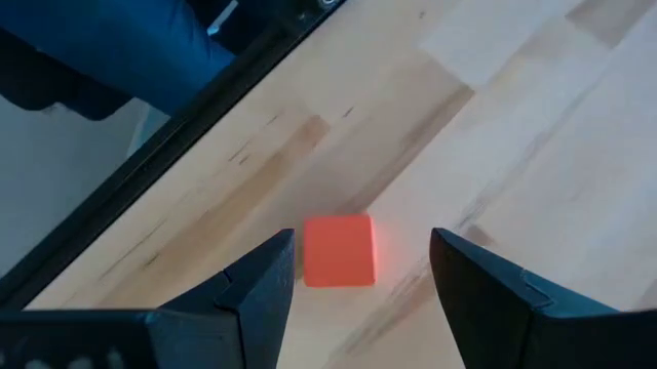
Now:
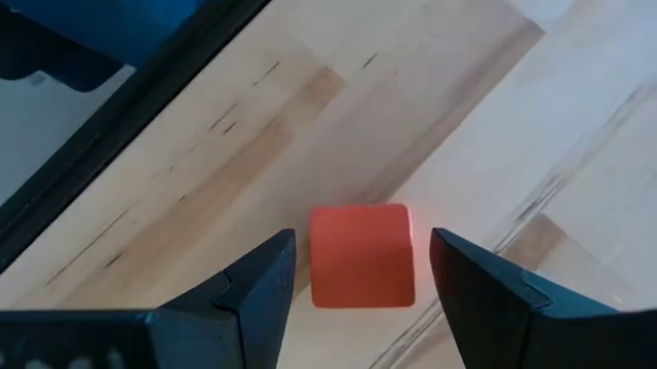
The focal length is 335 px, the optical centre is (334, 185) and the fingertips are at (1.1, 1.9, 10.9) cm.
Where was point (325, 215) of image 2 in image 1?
[315, 223]
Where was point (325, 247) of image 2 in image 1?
[315, 245]
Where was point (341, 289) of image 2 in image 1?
[326, 273]
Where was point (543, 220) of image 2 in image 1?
[475, 229]
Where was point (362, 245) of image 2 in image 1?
[341, 241]
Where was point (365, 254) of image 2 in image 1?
[343, 248]
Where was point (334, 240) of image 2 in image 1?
[321, 240]
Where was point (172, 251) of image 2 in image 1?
[198, 253]
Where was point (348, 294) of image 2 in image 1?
[331, 276]
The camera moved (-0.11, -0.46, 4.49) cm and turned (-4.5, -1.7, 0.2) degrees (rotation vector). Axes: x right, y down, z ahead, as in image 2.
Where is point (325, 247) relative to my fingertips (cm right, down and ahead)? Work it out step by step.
Same point in image 1: (315, 245)
Lens distortion: small
With the camera's turn undone = (315, 245) rotated by (4.5, 1.7, -0.2) degrees = (325, 218)
Disparity in y = 218 − 247 = -29 px
Pixels from centre = 218 − 185 = 33 px
Depth = (focal length × move down − pixels from centre × move ahead) / disparity = (335 × (-0.46) − 33 × 4.49) / (-29) = (-154.1 − 148.17) / (-29) = -302.27 / (-29) = 10.4 cm
Right of the camera = (x − centre x) × depth / focal length = (325 − 334) × 10.4 / 335 = -0.3 cm
Down from the camera = (y − centre y) × depth / focal length = (247 − 185) × 10.4 / 335 = 1.9 cm
From the fingertips = (right, down, depth) − fingertips = (-0.3, 1.9, 10.4) − (1.1, 1.9, 10.9) = (-1.4, 0.0, -0.5) cm
Between the fingers? yes
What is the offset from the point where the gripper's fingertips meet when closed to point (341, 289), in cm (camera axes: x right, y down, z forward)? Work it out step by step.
Same point in image 1: (326, 273)
Lens distortion: small
With the camera's turn undone = (326, 273) rotated by (4.5, 1.7, -0.2) degrees = (336, 245)
Disparity in y = 245 − 289 = -44 px
Pixels from centre = 245 − 185 = 60 px
Depth = (focal length × move down − pixels from centre × move ahead) / disparity = (335 × (-0.46) − 60 × 4.49) / (-44) = (-154.1 − 269.4) / (-44) = -423.5 / (-44) = 9.6 cm
Right of the camera = (x − centre x) × depth / focal length = (341 − 334) × 9.6 / 335 = 0.2 cm
Down from the camera = (y − centre y) × depth / focal length = (289 − 185) × 9.6 / 335 = 3.0 cm
From the fingertips = (right, down, depth) − fingertips = (0.2, 3.0, 9.6) − (1.1, 1.9, 10.9) = (-0.9, 1.1, -1.3) cm
Between the fingers? yes
